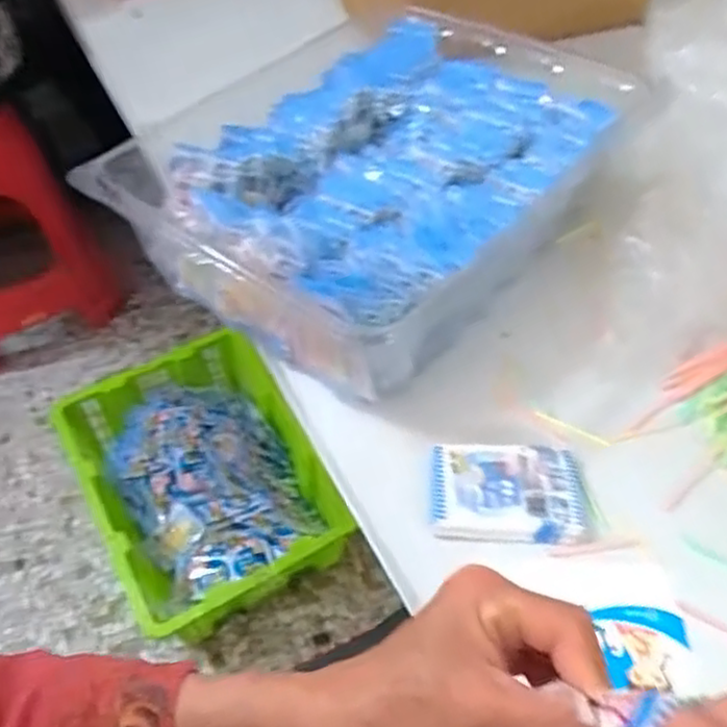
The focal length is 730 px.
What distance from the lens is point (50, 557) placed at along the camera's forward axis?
1199mm

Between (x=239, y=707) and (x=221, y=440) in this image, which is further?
(x=221, y=440)

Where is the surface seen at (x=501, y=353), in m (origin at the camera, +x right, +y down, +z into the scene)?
(0.122, -0.009, 0.647)

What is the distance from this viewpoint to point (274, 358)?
25.20 inches

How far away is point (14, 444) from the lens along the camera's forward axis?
133.2cm

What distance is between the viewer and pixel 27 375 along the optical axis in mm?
1391

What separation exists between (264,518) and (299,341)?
618mm

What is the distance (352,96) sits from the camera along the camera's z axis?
0.71 metres

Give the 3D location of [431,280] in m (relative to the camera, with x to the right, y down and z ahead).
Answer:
(0.052, -0.064, 0.562)

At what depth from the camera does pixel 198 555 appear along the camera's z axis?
1.16 metres

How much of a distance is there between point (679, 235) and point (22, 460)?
1.15m

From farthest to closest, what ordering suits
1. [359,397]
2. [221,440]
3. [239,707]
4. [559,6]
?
[221,440] > [559,6] > [359,397] > [239,707]

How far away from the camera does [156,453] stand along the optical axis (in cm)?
120.4

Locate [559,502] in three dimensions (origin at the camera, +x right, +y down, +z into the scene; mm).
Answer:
(143, 101, 535)

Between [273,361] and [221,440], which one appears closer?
[273,361]

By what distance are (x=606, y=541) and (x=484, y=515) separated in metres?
0.09

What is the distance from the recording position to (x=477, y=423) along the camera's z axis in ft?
2.03

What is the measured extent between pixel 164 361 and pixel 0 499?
1.223 feet

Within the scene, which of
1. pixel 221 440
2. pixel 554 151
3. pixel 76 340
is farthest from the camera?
pixel 76 340

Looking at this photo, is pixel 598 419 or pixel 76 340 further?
pixel 76 340

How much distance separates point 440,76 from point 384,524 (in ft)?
1.52

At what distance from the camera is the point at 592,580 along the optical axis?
0.51m

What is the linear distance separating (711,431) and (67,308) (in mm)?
1263
